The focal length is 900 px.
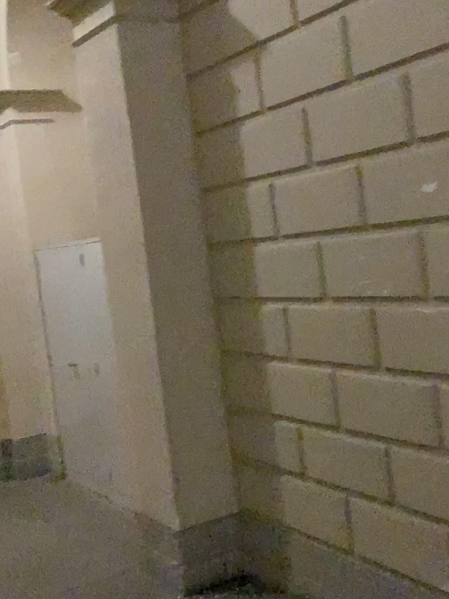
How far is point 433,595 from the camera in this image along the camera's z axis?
133 inches

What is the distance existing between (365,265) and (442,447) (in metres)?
0.76

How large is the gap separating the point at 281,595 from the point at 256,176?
2.02 m

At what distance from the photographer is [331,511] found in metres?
3.94

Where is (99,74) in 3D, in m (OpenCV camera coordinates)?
(-0.61, -1.11, 4.49)

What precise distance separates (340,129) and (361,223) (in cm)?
38

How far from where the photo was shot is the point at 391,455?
3503mm

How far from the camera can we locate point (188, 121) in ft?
15.0

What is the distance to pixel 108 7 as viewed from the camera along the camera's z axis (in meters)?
4.40

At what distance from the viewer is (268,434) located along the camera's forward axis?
4.38 m

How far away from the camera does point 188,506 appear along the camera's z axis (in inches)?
183

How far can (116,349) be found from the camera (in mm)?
4942

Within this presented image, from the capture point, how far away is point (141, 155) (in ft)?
15.1

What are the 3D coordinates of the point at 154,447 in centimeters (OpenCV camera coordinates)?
(-37, 79, 482)

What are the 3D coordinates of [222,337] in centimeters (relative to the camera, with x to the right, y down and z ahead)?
(-1, 19, 460)
